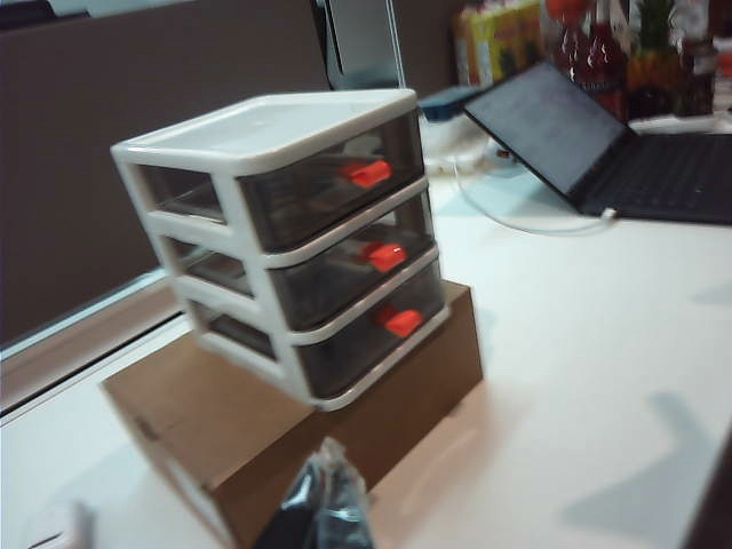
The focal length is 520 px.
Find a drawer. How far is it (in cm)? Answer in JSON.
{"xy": [297, 246], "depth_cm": 27.5}
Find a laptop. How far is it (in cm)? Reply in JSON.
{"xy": [605, 137], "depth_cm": 78.7}
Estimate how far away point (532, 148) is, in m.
0.693
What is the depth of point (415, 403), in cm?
37.8
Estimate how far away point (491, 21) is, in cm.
92.6
